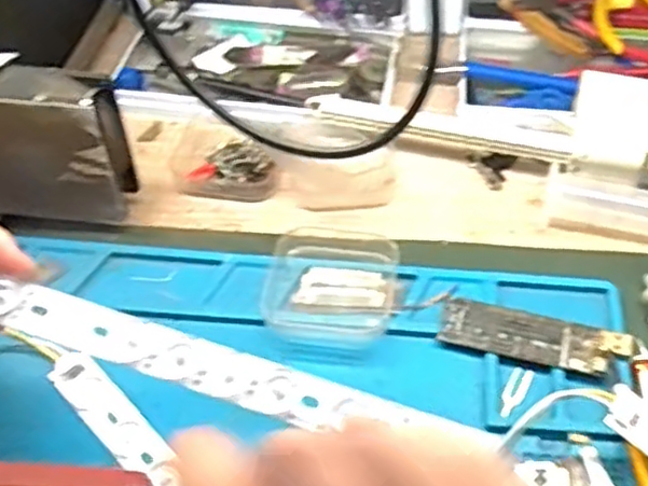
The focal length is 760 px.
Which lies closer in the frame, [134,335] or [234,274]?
[134,335]

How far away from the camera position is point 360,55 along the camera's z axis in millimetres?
528

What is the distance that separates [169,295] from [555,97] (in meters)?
0.27

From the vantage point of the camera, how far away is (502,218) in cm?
43.7

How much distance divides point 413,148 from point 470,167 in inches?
1.47

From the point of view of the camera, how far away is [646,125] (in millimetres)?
405

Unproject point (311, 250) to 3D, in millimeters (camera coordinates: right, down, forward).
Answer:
(-6, 3, 415)

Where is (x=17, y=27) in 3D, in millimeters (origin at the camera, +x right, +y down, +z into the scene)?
(-169, -122, 454)

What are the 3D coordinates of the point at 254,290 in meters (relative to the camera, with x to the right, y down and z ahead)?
(-0.033, 0.023, 0.399)

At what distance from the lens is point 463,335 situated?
374mm

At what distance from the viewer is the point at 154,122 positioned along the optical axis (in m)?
0.50

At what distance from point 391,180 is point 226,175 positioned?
9.5cm

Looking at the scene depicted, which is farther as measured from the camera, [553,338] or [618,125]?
[618,125]

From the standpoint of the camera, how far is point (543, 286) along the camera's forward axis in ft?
1.29

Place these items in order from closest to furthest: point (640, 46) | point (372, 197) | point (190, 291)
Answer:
point (190, 291)
point (372, 197)
point (640, 46)

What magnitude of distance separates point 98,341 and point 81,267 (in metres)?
0.12

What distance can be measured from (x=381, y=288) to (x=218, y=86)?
0.20 m

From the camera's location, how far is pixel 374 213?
17.36 inches

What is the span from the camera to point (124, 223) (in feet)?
1.44

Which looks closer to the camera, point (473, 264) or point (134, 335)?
point (134, 335)

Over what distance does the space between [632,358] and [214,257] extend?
0.22 meters

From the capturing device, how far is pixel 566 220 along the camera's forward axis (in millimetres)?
419

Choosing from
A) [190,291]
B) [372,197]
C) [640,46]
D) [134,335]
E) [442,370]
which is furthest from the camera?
[640,46]
